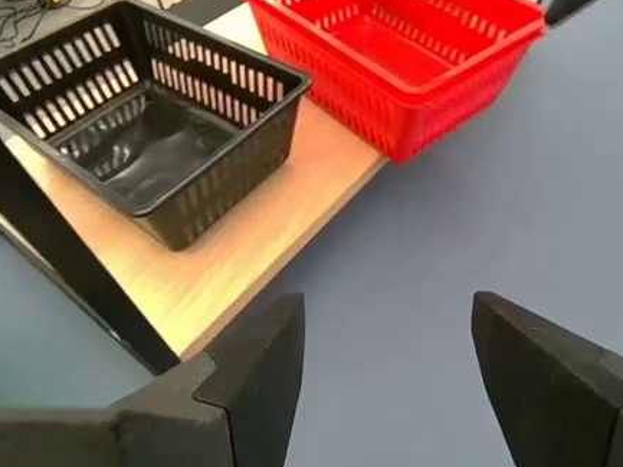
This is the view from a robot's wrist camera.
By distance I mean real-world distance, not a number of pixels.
The direct distance between pixel (426,336) and pixel (85,39) works out to two hundred sixty-four millimetres.
The 3D distance between pixel (567,306) and pixel (43,338) comes to three hundred millimetres.
In the comparison between pixel (318,312) and pixel (573,39), the closer to the camera is pixel (318,312).
The camera is separated from pixel (43,338) by two hundred seventy-two millimetres.
A straight line from pixel (318,312) to pixel (417,196) would be one hundred ten millimetres long.
The range from the camera to pixel (426,336) is two hundred fifty-five millimetres.
The distance from the camera to pixel (417,196) comes out to three hundred seventeen millimetres.
